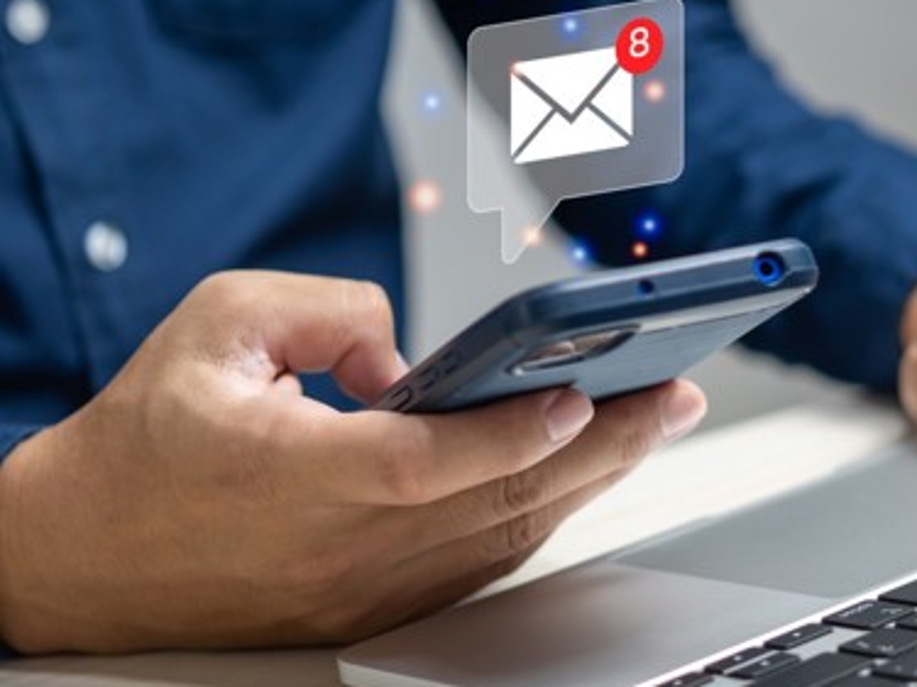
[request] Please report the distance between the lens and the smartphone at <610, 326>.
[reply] approximately 69.7 centimeters
